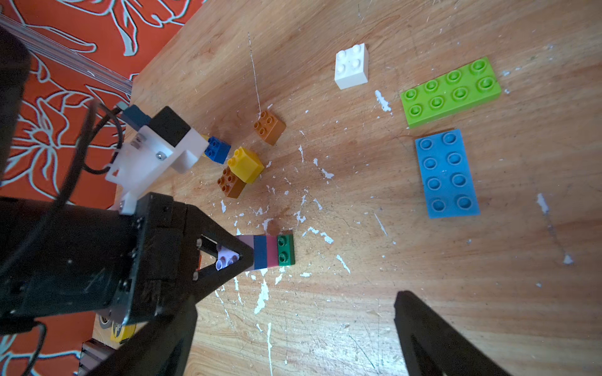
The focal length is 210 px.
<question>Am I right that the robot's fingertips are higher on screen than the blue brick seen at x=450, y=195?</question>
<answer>No.</answer>
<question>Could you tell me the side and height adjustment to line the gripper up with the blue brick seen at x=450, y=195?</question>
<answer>Right 0.120 metres, up 0.007 metres.</answer>
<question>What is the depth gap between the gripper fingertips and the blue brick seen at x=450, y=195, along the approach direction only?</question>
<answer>Around 0.081 metres.</answer>
